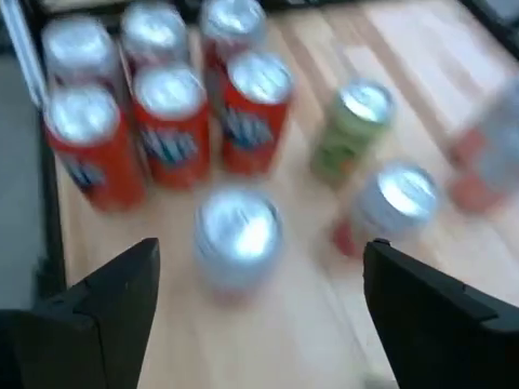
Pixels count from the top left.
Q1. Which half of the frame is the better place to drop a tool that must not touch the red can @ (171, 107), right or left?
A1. right

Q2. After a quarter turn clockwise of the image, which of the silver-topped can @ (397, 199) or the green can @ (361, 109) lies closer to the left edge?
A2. the silver-topped can

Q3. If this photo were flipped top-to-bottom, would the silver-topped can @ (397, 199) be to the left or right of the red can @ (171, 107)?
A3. right

